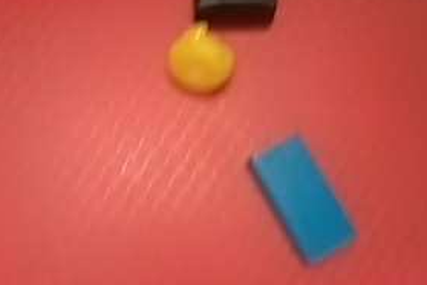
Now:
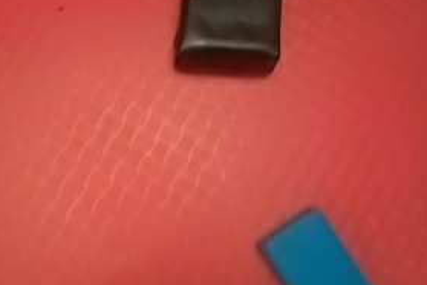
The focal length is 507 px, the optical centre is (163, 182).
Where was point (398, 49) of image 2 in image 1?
[373, 14]
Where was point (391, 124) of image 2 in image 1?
[364, 74]
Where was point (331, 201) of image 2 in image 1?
[310, 133]
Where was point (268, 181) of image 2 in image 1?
[259, 113]
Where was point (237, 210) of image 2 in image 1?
[232, 135]
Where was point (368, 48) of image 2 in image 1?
[347, 12]
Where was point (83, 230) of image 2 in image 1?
[106, 143]
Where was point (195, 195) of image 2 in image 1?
[198, 120]
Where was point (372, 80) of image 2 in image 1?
[350, 38]
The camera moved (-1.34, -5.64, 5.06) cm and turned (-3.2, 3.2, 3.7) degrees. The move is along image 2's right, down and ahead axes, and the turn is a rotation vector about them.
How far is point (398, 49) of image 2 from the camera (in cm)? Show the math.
In image 1: (373, 14)
Lens distortion: too large to triangulate
Estimated depth: about 23.3 cm
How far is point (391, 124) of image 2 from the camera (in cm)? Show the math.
In image 1: (364, 74)
Lens distortion: small
Corrected for the turn = (364, 74) rotated by (3.2, -3.2, -3.7) degrees = (326, 35)
Disparity in y = 35 - 124 = -89 px
Pixels from centre = 35 - 182 = -147 px
Depth = (focal length * move down - pixels from centre * move ahead) / disparity = (507 * (-5.64) - (-147) * 5.06) / (-89) = (-2859.48 - (-743.82)) / (-89) = -2115.66 / (-89) = 23.8 cm
